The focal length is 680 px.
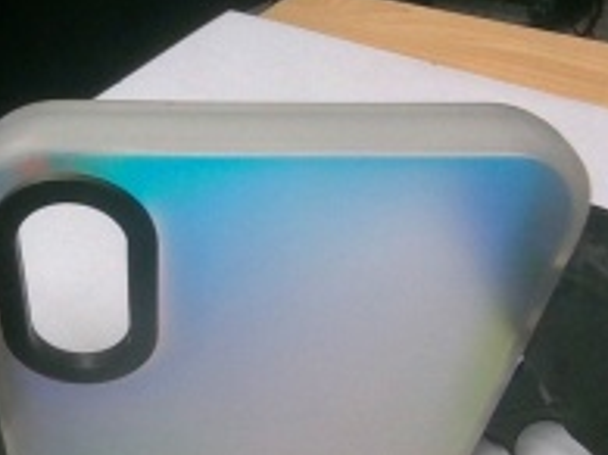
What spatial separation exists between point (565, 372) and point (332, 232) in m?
0.037

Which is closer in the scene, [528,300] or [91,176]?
[91,176]

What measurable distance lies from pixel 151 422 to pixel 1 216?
3.5 cm

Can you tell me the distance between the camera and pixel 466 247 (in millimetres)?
79

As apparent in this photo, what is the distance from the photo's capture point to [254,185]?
69 millimetres

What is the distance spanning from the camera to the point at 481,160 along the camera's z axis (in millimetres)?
72

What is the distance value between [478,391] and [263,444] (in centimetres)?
2.9

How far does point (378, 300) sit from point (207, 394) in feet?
0.080

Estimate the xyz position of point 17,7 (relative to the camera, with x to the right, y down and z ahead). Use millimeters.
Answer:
(-475, -366, 1046)

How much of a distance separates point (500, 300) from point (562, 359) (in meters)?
0.013

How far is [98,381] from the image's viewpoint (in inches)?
3.19

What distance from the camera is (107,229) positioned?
1.279ft

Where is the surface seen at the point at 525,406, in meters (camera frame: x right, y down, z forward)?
(0.080, 0.066, 0.274)

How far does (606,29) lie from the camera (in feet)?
5.283

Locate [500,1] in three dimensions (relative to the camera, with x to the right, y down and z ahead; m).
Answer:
(0.439, -0.521, 1.626)

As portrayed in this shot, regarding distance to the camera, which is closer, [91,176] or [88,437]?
[91,176]

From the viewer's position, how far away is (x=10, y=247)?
6.9 cm

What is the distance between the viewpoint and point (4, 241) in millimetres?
68

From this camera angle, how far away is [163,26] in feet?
4.454

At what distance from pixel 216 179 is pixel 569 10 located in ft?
5.798
